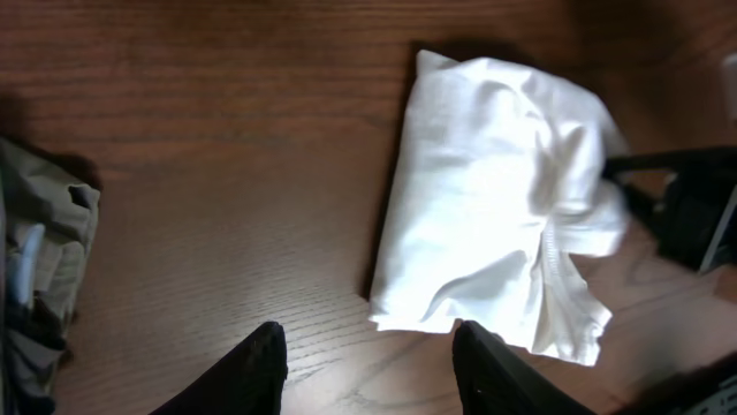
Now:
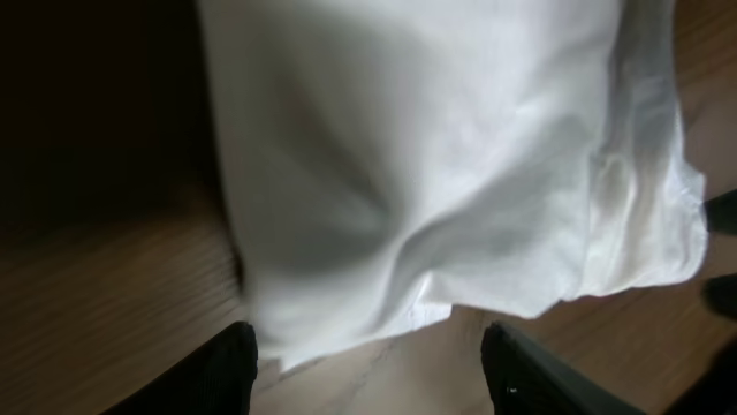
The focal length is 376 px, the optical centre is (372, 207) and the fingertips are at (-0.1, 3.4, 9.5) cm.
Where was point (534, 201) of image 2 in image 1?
[500, 281]
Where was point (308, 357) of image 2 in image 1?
[388, 328]
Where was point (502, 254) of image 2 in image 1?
[482, 299]
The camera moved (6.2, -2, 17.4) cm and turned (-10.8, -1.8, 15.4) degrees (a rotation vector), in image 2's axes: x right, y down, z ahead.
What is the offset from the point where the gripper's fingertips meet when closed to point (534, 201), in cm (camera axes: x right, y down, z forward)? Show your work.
In image 1: (500, 281)
Lens distortion: small, but the point shifts too little to triangulate reliably
Depth ≈ 14.1 cm
Right of the camera = (x - centre x) · depth / focal length = (534 - 372) · 14.1 / 376 = 6.1 cm
Down from the camera = (y - centre y) · depth / focal length = (201 - 207) · 14.1 / 376 = -0.2 cm
From the fingertips = (right, down, depth) - fingertips = (6.1, -0.2, 14.1) - (-0.1, 3.4, 9.5) = (6.2, -3.6, 4.6) cm
Between the fingers? no
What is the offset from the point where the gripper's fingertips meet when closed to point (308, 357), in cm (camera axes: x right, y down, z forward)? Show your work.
In image 1: (388, 328)
Lens distortion: small
Without the rotation = (388, 328) rotated by (10.8, 1.8, -15.4) degrees = (420, 245)
Shift in x = 420 - 308 = 112 px
Pixels from centre = 420 - 372 = 48 px
Depth = (focal length · move right - pixels from centre · move ahead) / shift = (376 · 6.2 - 48 · 17.4) / 112 = (2331.2 - 835.2) / 112 = 1496 / 112 = 13.4 cm
Right of the camera = (x - centre x) · depth / focal length = (308 - 372) · 13.4 / 376 = -2.3 cm
Down from the camera = (y - centre y) · depth / focal length = (357 - 207) · 13.4 / 376 = 5.3 cm
From the fingertips = (right, down, depth) - fingertips = (-2.3, 5.3, 13.4) - (-0.1, 3.4, 9.5) = (-2.2, 1.9, 3.9) cm
Between the fingers? no
